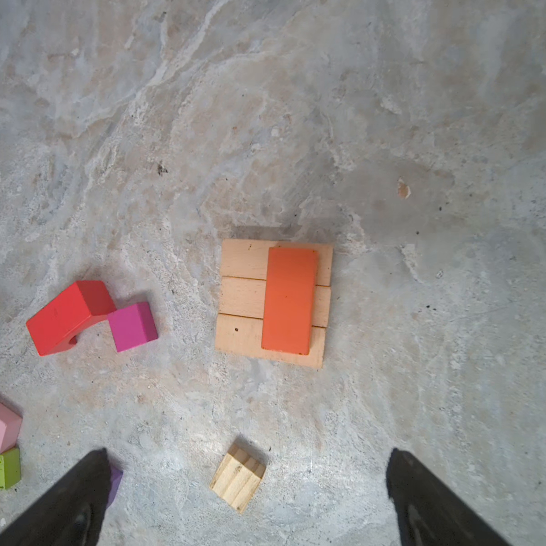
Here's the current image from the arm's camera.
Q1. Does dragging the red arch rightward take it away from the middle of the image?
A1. no

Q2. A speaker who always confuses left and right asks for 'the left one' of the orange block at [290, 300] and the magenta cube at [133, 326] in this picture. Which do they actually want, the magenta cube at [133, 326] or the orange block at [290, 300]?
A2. the orange block

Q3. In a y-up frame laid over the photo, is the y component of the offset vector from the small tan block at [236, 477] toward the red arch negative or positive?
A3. positive

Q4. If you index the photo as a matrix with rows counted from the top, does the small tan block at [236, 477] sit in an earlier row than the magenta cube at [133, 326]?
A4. no

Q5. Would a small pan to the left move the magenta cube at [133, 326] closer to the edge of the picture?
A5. no

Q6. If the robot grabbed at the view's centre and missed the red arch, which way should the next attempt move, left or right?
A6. left

